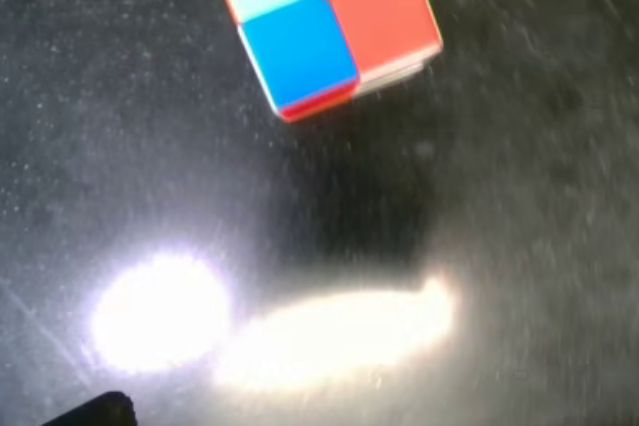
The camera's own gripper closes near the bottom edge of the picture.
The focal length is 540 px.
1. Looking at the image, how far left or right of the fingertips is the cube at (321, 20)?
2 centimeters left.
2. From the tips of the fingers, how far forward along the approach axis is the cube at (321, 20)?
About 8 centimeters.
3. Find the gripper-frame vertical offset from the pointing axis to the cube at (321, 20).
6 centimeters up.
